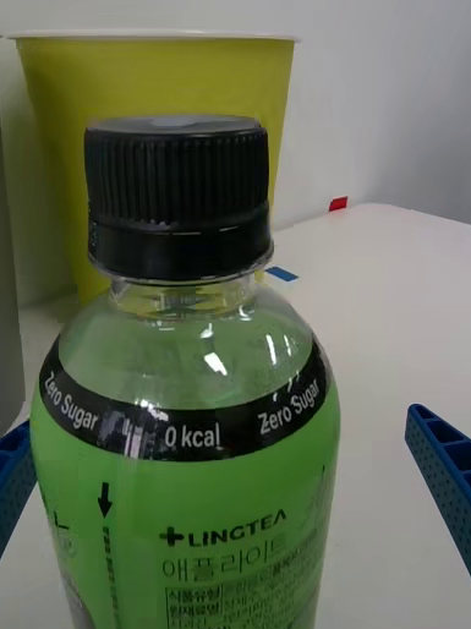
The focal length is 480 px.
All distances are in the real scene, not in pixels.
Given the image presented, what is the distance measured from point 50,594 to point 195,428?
0.196 metres

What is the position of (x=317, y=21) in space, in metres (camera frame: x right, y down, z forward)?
(0.099, -0.353, 0.556)

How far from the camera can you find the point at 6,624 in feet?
0.688

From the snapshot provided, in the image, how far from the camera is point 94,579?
3.49 inches

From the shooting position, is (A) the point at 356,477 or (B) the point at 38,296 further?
(B) the point at 38,296

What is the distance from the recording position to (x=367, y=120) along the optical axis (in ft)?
2.256

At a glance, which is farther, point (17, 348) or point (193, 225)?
point (17, 348)

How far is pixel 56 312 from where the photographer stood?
0.448 meters

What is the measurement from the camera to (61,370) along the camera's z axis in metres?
0.085

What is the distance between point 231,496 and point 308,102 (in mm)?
610

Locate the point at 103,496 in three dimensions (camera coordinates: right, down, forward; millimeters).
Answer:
(-21, 29, 77)

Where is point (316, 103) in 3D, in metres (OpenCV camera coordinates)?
(0.105, -0.274, 0.609)

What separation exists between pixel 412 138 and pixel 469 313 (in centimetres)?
43.4

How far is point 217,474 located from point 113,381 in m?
0.022

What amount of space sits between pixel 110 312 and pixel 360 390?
291 millimetres

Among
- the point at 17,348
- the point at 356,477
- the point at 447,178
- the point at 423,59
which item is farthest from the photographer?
the point at 447,178

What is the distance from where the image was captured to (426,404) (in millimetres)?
337

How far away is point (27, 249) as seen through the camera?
1.434 feet

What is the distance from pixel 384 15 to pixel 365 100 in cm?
11.0

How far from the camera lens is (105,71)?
0.275 metres

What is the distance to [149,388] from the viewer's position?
78 millimetres

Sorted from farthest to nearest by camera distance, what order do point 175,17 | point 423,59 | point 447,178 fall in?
1. point 447,178
2. point 423,59
3. point 175,17

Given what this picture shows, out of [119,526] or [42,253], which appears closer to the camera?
[119,526]
